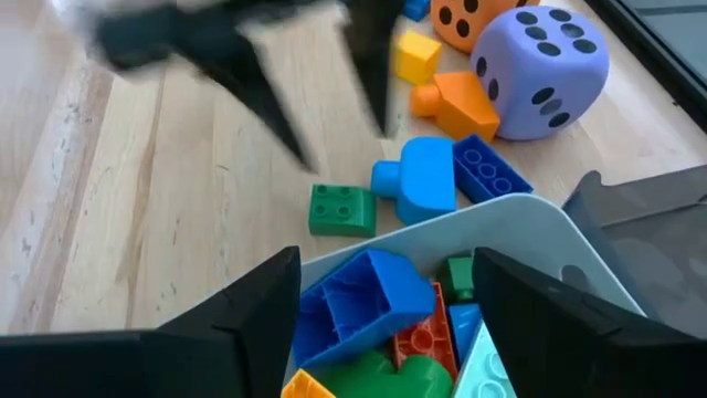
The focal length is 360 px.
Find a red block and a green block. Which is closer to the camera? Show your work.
Red block: at (425, 338), depth ≈ 18.9 cm
Green block: at (343, 205), depth ≈ 24.9 cm
Comparison: 18.9 < 24.9
Closer: red block
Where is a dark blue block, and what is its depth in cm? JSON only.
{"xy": [465, 314], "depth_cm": 19.4}
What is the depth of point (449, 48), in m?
0.37
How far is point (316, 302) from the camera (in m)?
0.18
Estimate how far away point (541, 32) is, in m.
0.26
